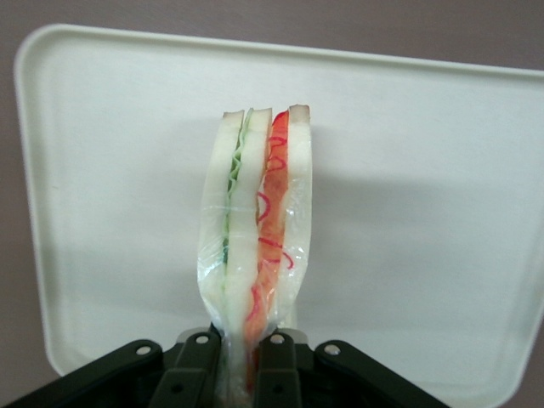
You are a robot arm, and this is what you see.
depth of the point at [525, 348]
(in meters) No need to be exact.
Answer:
Roughly 0.27 m.
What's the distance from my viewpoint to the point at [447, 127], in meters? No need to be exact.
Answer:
Roughly 0.22 m.
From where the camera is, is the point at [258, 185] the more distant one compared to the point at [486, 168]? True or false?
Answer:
False.
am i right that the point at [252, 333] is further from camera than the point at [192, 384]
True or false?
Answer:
True.
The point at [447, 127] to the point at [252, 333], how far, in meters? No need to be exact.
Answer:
Roughly 0.19 m.
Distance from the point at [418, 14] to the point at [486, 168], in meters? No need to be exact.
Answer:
Roughly 0.11 m.
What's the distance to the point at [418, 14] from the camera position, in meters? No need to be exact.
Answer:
Roughly 0.21 m.
